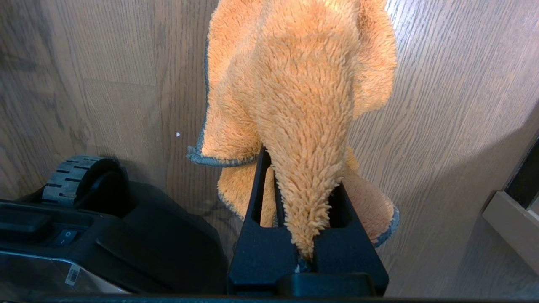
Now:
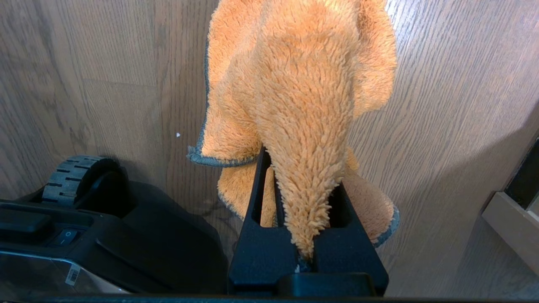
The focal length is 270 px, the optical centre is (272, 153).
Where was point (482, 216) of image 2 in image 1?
[483, 215]
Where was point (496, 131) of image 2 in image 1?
[497, 130]
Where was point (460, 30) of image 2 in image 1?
[461, 29]
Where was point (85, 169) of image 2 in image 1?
[84, 169]
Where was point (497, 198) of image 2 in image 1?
[497, 198]
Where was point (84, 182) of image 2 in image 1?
[84, 182]
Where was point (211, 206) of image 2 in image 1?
[211, 206]
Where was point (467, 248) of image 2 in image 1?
[467, 247]
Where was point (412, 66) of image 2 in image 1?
[413, 65]
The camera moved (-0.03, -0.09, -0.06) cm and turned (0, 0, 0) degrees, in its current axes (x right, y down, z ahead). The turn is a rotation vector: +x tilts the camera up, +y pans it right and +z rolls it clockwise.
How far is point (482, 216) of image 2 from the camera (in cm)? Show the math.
Match in image 1: (483, 215)
Lens distortion: small
Without the rotation = (483, 215) rotated by (0, 0, 0) degrees = (483, 215)
Parallax in x = 483 − 482 = 1 px, too small to triangulate
Depth by eye ≈ 44.1 cm
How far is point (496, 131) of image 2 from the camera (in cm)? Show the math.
Match in image 1: (497, 130)
Lens distortion: small
Without the rotation = (497, 130) rotated by (0, 0, 0) degrees = (497, 130)
Parallax in x = 497 − 496 = 1 px, too small to triangulate
Depth by eye ≈ 37.8 cm
